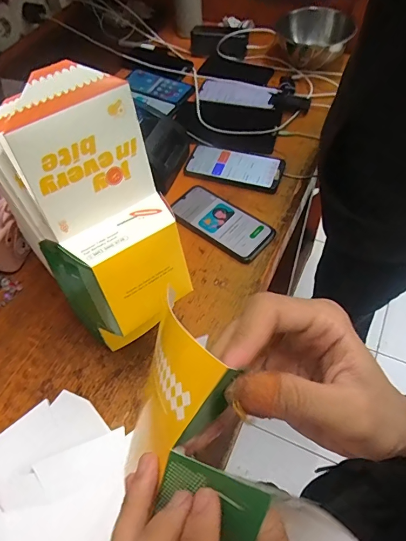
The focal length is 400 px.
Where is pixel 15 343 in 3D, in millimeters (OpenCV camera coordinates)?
(-259, 101, 549)

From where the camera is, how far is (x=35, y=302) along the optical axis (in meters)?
0.59

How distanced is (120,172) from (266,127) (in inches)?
20.91

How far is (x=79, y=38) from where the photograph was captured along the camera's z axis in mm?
941

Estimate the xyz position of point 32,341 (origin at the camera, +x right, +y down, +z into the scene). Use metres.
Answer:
(-0.236, 0.098, 0.551)

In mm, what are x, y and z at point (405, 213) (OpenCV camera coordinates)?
(288, -81, 565)

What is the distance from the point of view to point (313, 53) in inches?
35.10

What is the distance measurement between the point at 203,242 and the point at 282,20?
62.7cm

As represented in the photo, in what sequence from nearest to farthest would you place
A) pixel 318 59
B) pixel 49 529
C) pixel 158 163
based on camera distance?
1. pixel 49 529
2. pixel 158 163
3. pixel 318 59

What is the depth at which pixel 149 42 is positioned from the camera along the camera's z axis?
104.4 cm

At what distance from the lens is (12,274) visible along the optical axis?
61.8cm

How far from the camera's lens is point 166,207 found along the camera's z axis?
1.270 ft

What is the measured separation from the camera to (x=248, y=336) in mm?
175

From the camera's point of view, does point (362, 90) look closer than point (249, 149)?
Yes

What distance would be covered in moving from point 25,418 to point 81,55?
84.0 centimetres

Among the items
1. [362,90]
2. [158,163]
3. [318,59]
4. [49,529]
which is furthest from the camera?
[318,59]

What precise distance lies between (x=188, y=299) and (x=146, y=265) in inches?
8.14

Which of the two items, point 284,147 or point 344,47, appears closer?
point 284,147

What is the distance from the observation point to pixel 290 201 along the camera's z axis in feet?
2.24

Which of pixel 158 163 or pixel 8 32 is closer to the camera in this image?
pixel 158 163

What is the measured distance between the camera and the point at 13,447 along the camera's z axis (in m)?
0.46

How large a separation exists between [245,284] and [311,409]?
0.42 m

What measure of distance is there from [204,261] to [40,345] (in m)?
0.26
